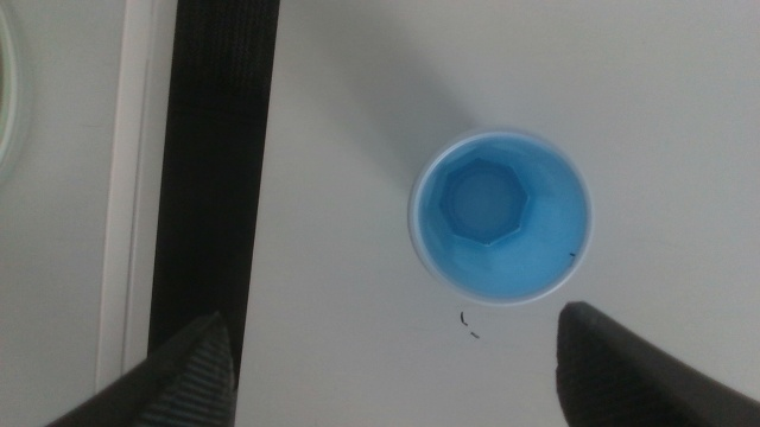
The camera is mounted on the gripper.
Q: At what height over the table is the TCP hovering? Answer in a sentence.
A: The fingertips are 17.7cm off the table.
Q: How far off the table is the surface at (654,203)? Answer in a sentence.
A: Measured up from the table, the surface at (654,203) is at 0.0cm.
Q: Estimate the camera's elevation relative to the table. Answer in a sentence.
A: The camera is 29.5cm above the table.
